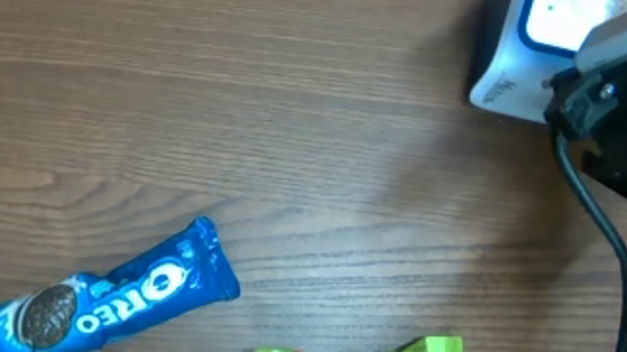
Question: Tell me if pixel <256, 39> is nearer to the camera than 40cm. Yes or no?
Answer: No.

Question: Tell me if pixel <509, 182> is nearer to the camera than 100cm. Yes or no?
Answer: Yes.

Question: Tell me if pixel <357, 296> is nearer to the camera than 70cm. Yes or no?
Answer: Yes.

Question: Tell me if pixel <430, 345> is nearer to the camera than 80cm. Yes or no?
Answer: Yes.

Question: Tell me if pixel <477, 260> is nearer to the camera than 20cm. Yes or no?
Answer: No.

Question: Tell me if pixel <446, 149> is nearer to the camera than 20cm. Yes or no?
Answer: No.

